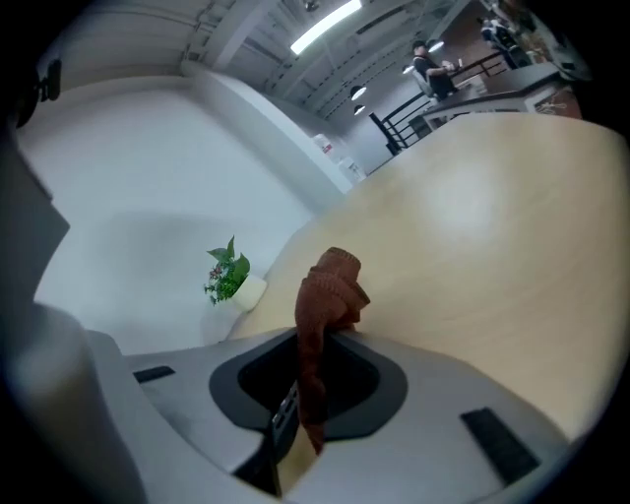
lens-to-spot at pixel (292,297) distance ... 29.8 cm
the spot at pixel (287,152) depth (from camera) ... 104.5 cm
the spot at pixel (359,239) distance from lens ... 26.9 cm
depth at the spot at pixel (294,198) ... 111.4 cm
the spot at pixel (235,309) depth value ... 49.1 cm
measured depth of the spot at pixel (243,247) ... 63.6 cm
